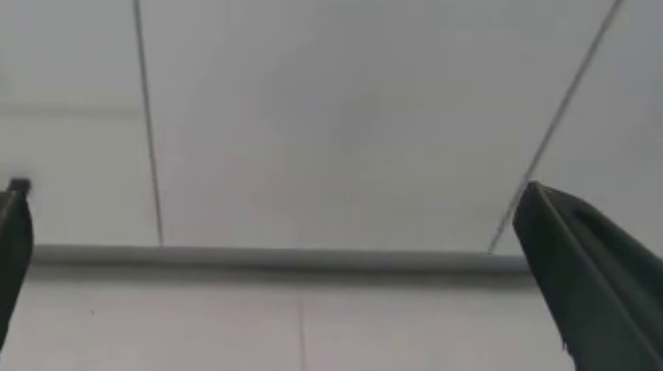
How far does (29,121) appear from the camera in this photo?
61.1cm

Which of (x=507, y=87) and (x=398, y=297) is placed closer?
(x=507, y=87)

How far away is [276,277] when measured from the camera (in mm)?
889

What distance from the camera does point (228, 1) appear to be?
21.70 inches

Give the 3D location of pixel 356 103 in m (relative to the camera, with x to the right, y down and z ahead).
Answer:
(0.020, -0.078, 0.651)

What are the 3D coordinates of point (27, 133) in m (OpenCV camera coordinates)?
(-0.304, -0.053, 0.620)

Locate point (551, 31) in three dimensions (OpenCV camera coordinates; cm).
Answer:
(18.8, -13.4, 62.2)

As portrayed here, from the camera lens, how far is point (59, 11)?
534 mm

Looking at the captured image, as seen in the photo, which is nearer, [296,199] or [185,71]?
[185,71]

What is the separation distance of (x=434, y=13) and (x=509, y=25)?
0.228 ft

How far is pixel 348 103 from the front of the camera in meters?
0.649

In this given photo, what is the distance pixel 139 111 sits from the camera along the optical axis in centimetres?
61.8

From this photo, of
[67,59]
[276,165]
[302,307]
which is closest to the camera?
[67,59]

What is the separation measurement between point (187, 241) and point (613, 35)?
1.582 ft

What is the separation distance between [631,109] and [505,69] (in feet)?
0.488

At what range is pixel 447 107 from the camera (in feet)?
2.195

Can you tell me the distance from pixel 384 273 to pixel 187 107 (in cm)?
41.3

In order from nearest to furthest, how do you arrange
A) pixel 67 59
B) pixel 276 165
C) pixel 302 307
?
pixel 67 59 → pixel 276 165 → pixel 302 307

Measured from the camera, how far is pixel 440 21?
599mm

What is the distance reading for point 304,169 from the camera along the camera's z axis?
0.706 meters

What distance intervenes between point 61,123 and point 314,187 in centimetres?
27.4

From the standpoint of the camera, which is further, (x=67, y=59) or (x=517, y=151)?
(x=517, y=151)

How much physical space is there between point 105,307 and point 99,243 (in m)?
0.109
